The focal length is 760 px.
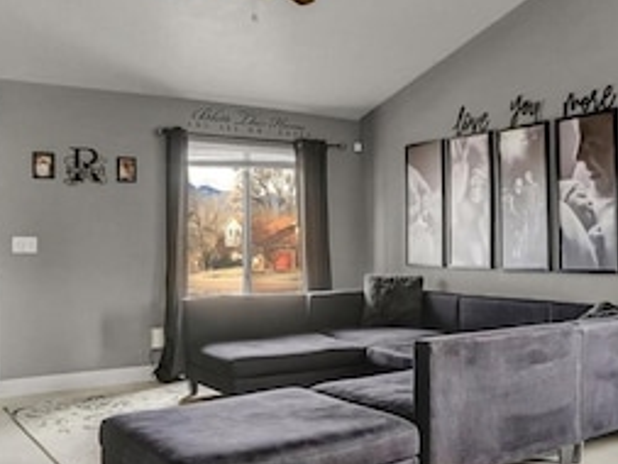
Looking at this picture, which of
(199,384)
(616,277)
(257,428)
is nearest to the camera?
(257,428)

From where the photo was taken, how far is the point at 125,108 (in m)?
6.55

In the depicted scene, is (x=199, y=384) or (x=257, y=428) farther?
(x=199, y=384)

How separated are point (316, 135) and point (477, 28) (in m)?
2.09

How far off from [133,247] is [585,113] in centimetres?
374

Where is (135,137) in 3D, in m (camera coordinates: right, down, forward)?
(-1.35, -0.75, 6.58)

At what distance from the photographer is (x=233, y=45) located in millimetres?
5789

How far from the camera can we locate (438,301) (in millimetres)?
5918

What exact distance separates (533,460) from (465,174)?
272 cm

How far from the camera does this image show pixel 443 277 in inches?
246

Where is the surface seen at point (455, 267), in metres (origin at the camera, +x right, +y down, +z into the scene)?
(1.20, 0.29, 6.07)

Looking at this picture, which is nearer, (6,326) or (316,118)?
(6,326)

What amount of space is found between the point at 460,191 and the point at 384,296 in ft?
3.41

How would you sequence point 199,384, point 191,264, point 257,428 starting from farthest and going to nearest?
point 191,264 > point 199,384 > point 257,428

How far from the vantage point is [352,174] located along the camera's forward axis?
7.41 metres

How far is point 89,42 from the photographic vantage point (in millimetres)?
5663

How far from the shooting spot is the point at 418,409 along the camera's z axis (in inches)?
126

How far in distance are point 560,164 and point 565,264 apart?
27.1 inches

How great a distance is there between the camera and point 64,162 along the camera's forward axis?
6329 millimetres

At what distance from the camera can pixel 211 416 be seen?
3.18 m

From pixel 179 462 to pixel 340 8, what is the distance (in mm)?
3533

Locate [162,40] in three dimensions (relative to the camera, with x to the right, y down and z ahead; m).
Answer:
(-0.98, -1.34, 5.67)

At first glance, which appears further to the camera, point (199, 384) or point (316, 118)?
point (316, 118)
